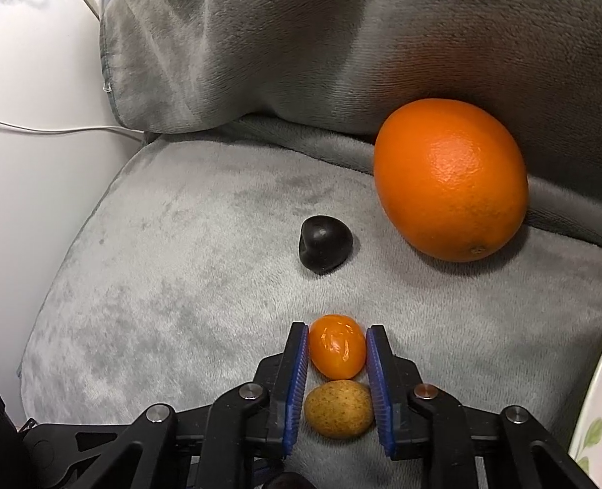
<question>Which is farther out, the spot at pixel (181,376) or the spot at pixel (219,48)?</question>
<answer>the spot at pixel (181,376)</answer>
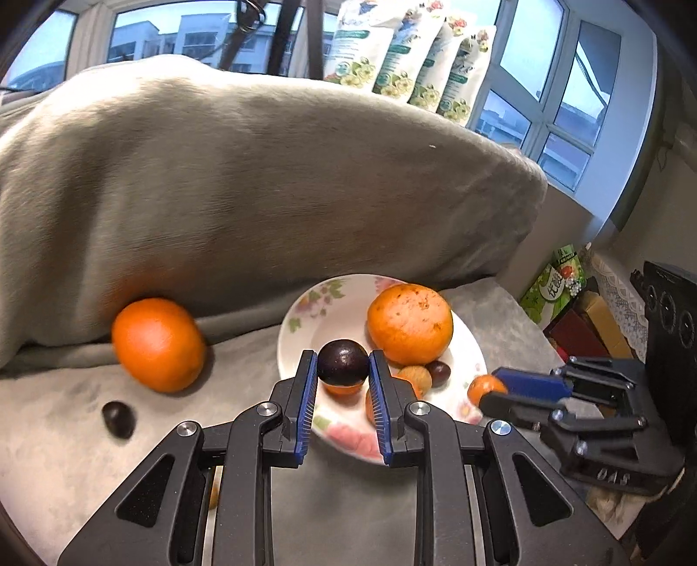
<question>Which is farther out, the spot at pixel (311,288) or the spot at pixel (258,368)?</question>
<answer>the spot at pixel (311,288)</answer>
